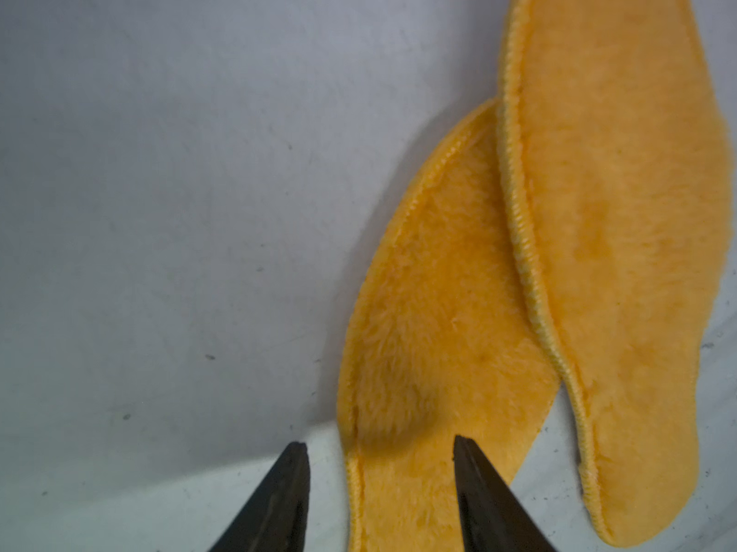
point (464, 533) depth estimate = 8.3 centimeters
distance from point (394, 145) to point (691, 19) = 8.7 centimeters
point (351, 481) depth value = 10.2 centimeters
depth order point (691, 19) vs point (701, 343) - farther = point (701, 343)
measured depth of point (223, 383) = 9.0 centimeters
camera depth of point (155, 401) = 8.7 centimeters
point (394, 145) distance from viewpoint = 7.9 centimeters
